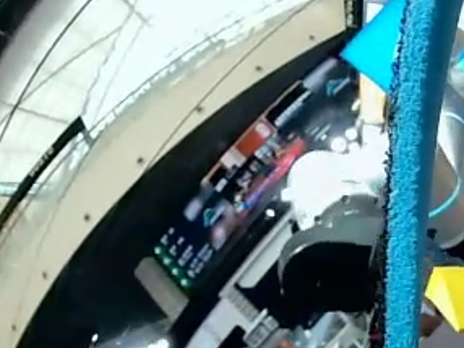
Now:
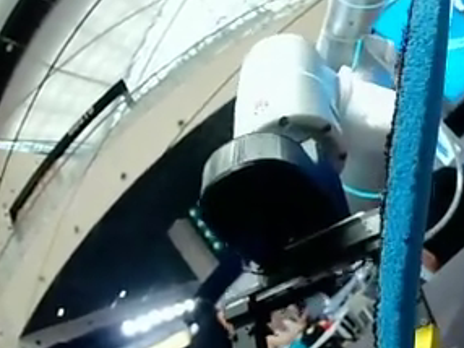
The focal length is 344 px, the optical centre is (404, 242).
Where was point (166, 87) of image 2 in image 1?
[123, 123]
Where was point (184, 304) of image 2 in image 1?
[157, 345]
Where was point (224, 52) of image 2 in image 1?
[178, 85]
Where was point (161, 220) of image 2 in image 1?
[127, 260]
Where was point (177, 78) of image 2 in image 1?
[134, 114]
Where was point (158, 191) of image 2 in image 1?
[122, 231]
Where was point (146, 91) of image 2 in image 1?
[104, 128]
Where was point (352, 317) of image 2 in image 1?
out of view
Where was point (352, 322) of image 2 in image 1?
out of view
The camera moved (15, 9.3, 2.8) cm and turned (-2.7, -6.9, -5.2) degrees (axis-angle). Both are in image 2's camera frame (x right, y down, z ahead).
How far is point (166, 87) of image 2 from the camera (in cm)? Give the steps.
Same point in image 1: (123, 123)
Lens distortion: too large to triangulate
Estimated depth ≈ 452.0 cm
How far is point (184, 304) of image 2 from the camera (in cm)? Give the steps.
Same point in image 1: (157, 345)
Lens distortion: too large to triangulate
Estimated depth ≈ 544.0 cm
